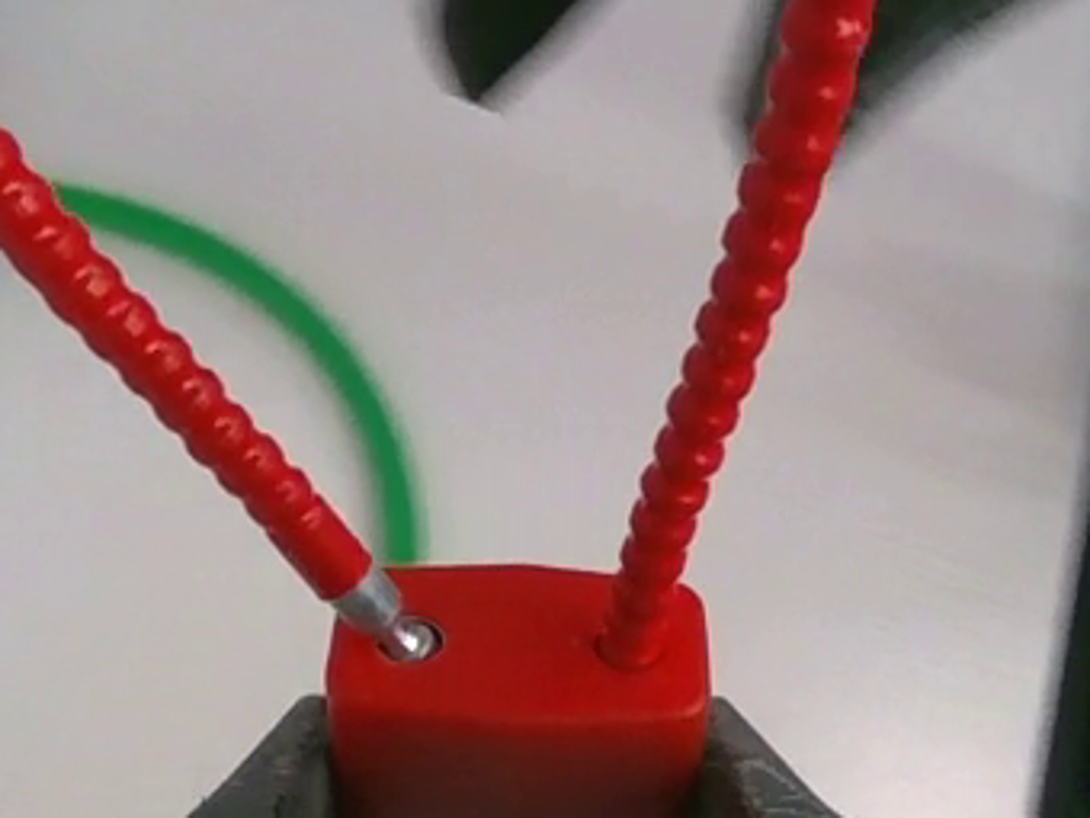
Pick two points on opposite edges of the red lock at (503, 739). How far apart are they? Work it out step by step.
True span ≈ 3.2 cm
Opposite edges: (335, 739), (703, 739)
Apparent span = 703 - 335 = 368 px
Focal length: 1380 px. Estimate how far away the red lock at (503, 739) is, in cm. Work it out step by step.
Distance from the camera = focal length · true span / apparent span = 1380 · 3.2 / 368 = 12.0 cm
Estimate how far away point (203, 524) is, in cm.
44.7
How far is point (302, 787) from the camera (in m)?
0.116
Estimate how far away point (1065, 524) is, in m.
0.492
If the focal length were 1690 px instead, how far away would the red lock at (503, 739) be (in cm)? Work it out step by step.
Distance from the camera = focal length · true span / apparent span = 1690 · 3.2 / 368 = 14.7 cm
